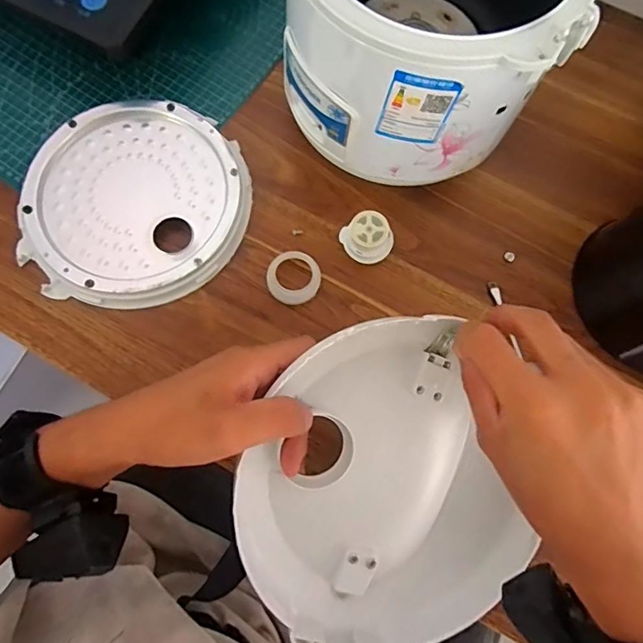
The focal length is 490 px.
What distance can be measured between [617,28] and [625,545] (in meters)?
0.54

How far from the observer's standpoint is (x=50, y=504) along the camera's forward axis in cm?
28.9

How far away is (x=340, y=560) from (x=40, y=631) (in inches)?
7.99

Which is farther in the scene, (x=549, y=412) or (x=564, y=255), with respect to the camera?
(x=564, y=255)

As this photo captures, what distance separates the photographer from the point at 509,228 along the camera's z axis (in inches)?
17.92

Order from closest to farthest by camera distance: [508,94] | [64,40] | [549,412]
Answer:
[549,412] < [508,94] < [64,40]

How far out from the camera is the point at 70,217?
1.377 feet

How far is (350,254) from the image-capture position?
0.42 metres

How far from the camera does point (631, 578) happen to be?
23.2 cm

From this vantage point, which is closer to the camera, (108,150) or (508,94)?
(508,94)

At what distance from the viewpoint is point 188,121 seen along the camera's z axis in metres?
0.44

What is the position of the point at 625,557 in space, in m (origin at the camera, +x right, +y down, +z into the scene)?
(0.136, 0.105, 0.233)

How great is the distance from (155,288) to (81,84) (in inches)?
9.40

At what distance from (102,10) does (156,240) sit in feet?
0.69

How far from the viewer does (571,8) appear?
296mm

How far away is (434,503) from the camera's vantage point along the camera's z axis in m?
0.35

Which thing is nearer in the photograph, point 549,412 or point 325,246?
point 549,412

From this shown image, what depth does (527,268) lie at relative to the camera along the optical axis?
44.4cm

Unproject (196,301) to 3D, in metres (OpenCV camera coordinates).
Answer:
(-0.108, -0.019, 0.421)

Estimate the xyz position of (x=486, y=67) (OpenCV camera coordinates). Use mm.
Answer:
(99, -154, 290)

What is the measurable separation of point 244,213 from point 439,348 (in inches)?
8.45

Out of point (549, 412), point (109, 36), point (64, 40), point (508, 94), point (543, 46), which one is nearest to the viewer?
point (549, 412)

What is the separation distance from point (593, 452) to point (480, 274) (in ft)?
0.77
